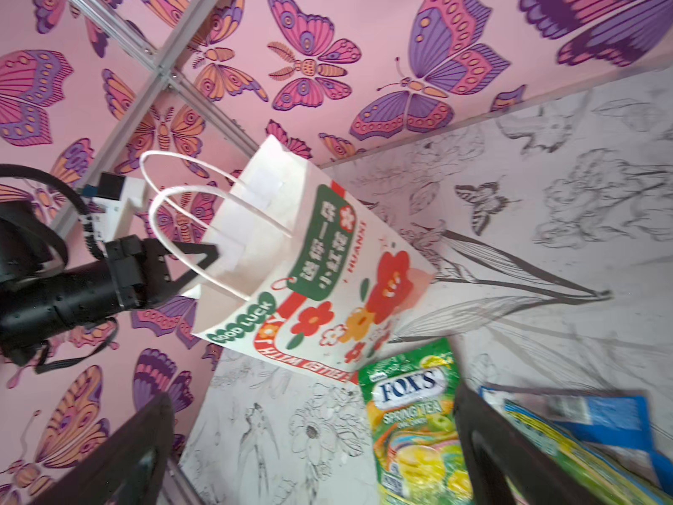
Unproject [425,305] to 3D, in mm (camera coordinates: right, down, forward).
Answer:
(124, 70, 420)

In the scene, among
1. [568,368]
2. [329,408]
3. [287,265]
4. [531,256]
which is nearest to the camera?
[287,265]

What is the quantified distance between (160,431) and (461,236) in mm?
426

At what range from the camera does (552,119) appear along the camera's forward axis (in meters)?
0.427

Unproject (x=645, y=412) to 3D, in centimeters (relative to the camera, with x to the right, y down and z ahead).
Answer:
(25.1, 12.2, 25.9)

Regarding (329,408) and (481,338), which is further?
(329,408)

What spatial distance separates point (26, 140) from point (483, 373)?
0.798m

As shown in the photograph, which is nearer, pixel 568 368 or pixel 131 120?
pixel 568 368

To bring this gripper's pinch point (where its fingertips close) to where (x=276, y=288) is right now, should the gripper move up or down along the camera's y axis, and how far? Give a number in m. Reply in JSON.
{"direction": "up", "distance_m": 0.021}

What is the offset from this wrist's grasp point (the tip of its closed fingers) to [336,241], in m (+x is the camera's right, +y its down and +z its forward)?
(0.008, -0.058, 0.171)

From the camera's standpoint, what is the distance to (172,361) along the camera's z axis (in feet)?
2.108

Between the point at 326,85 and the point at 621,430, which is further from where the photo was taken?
the point at 326,85

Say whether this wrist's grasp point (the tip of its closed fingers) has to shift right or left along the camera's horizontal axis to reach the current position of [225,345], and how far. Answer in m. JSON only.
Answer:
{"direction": "left", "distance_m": 0.099}

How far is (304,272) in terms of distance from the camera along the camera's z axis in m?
0.247

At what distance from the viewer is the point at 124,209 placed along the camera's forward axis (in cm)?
29.2

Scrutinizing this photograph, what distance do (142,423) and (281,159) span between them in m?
0.283

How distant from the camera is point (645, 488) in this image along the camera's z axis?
22.9 centimetres

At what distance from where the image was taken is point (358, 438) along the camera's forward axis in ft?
1.288

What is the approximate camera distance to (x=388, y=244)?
0.327 metres

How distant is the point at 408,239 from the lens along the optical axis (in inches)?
19.11

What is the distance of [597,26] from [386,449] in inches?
21.87

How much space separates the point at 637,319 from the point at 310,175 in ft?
1.081

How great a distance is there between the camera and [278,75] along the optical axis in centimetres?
57.6

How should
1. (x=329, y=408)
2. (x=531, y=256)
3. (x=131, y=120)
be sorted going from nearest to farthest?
1. (x=531, y=256)
2. (x=329, y=408)
3. (x=131, y=120)

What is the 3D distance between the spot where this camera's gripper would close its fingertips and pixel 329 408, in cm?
38.3

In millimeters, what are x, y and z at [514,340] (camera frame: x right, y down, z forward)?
(198, 92, 341)

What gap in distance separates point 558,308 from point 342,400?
29.3cm
